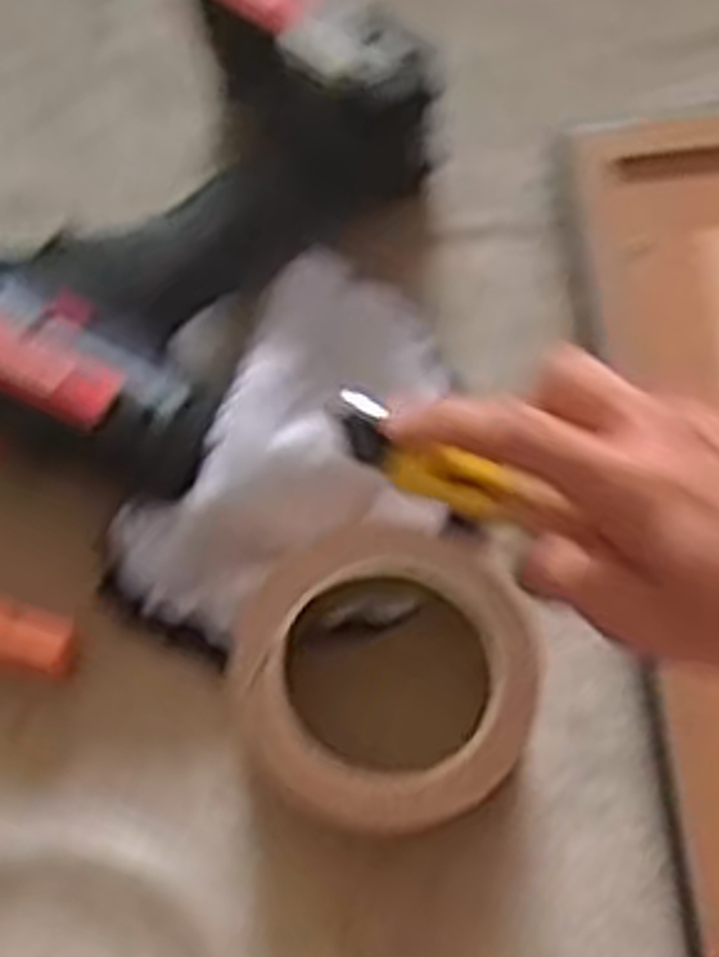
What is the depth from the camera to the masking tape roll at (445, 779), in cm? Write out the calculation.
Edges: (384, 523), (384, 839)
Physical span across the view ≈ 11.5 cm
Span in pixels = 839 - 523 = 316 px
Focal length ≈ 1470 px
Depth = focal length × physical span / span in pixels = 1470 × 11.5 / 316 = 53.5 cm
